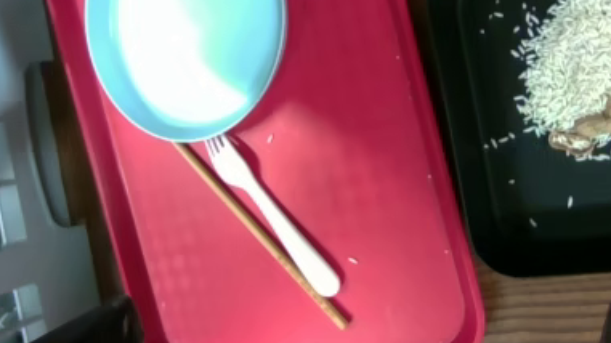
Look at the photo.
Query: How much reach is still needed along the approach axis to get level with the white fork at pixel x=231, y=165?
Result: 10.8 in
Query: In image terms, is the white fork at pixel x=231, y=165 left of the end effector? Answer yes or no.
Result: yes
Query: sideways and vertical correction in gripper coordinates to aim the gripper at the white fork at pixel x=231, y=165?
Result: left: 4.2 in / down: 4.6 in
